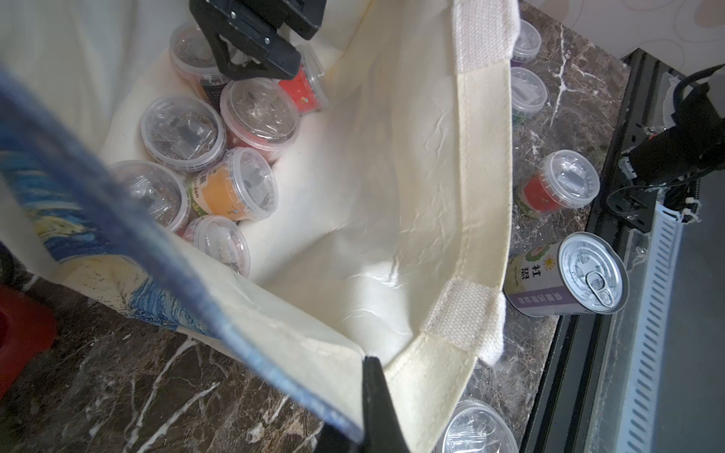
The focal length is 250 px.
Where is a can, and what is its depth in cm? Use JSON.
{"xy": [570, 277], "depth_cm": 24.2}
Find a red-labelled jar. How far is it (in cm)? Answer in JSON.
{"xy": [562, 186], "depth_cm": 30.0}
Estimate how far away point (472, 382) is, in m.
0.274
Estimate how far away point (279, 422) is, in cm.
23.8
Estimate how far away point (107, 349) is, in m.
0.238
